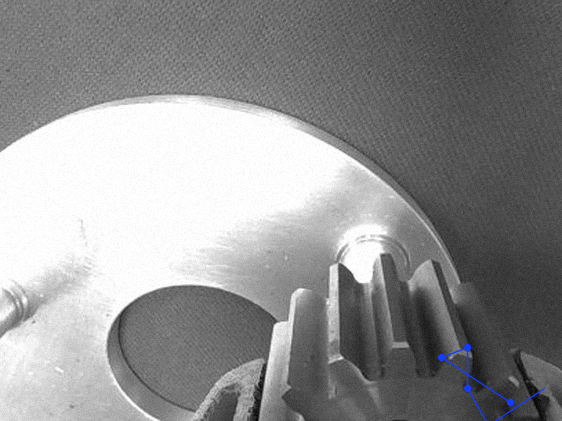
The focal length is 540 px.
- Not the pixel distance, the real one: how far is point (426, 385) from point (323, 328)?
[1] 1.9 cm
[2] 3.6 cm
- 1
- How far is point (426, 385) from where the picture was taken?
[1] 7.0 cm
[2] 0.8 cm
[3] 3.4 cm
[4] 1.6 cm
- 1
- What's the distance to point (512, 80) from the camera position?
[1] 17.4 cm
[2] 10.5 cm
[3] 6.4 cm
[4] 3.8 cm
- 2
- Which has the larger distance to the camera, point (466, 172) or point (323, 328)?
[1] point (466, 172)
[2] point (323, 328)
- 1
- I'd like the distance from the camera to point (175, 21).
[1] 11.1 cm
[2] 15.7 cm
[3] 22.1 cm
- 1
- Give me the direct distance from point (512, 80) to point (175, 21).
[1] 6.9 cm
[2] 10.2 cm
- 1
